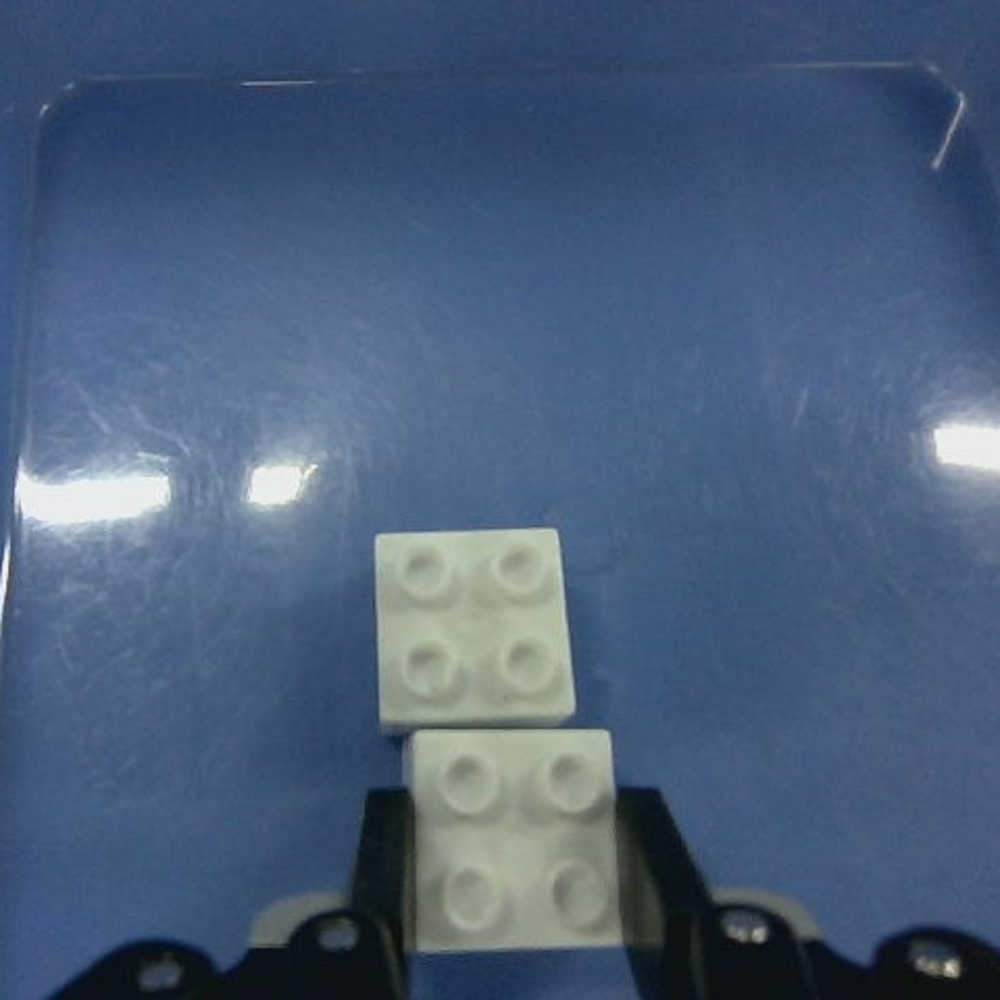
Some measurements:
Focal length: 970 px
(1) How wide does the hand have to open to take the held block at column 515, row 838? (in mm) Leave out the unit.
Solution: 30
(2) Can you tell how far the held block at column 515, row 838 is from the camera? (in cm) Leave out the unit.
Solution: 14.7
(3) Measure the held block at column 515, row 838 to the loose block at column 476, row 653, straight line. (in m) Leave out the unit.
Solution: 0.029
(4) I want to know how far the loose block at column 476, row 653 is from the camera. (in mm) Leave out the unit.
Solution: 158
